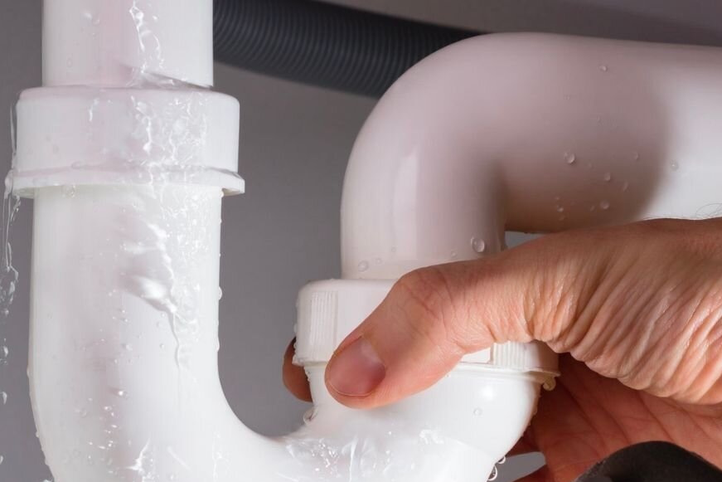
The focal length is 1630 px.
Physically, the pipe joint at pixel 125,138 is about 2 inches in length.
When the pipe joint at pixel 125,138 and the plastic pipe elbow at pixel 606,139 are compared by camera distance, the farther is the plastic pipe elbow.
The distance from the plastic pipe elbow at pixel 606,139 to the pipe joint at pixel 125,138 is 5 inches.
